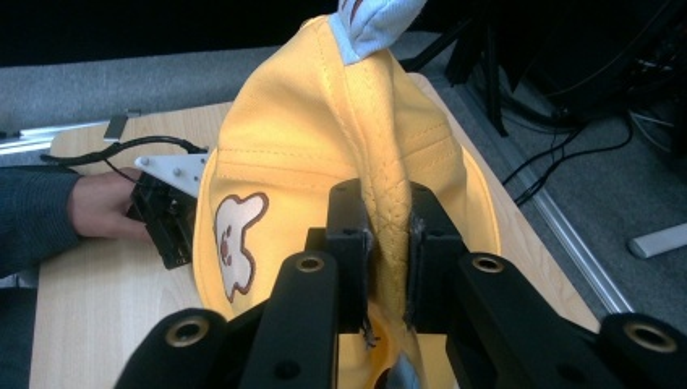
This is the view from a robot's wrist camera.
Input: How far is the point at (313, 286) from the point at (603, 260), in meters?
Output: Approximately 1.45 m
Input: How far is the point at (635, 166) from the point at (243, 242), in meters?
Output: Approximately 1.82 m
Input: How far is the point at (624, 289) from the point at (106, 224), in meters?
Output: Approximately 1.42 m
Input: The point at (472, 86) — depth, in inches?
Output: Approximately 63 in
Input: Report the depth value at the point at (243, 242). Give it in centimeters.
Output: Approximately 14 cm
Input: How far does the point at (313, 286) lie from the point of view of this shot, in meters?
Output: Approximately 0.07 m
